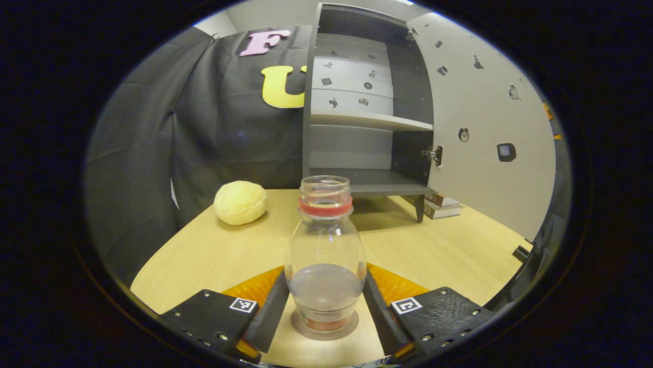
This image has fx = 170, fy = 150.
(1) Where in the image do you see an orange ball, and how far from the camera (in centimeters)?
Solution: I can't answer that: there isn't an orange ball in the photo.
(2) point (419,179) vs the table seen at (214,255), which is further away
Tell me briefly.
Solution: point (419,179)
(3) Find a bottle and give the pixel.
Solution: (325,255)
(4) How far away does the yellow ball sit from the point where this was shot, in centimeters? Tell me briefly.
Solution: Roughly 39.1cm from the viewpoint.
